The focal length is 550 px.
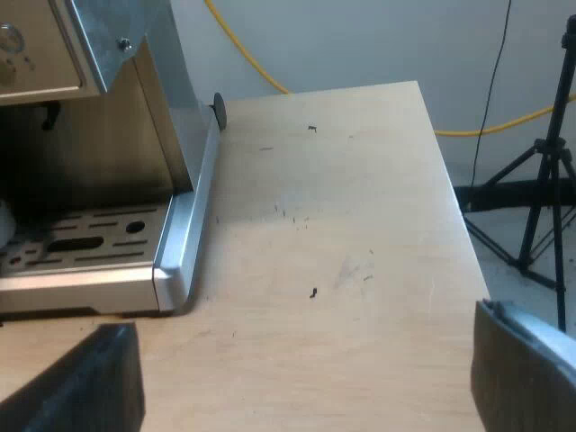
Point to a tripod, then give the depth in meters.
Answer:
(540,180), 1.306 meters

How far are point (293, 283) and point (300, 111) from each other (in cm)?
33.3

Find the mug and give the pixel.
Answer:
(4, 223)

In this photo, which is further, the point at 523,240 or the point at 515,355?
the point at 523,240

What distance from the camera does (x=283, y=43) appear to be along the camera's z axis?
125.2 cm

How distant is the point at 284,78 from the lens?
4.299 feet

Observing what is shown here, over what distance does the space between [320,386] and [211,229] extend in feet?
0.78

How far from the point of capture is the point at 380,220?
605 millimetres

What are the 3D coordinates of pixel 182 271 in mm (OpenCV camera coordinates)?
(-107, 43, 517)

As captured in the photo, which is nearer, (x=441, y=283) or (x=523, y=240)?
(x=441, y=283)

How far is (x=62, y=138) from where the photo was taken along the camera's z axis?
549 mm

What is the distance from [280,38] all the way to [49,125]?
80.5 cm

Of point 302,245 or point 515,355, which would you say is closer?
point 515,355

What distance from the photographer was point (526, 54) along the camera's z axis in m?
1.27

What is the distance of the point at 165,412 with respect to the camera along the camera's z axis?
0.46 meters

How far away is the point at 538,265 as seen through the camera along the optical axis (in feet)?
4.87

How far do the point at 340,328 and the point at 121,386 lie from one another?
0.42 meters

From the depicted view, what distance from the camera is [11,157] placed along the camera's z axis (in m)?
0.56

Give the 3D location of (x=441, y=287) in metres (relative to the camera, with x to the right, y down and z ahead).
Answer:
(0.139, 0.059, 0.526)
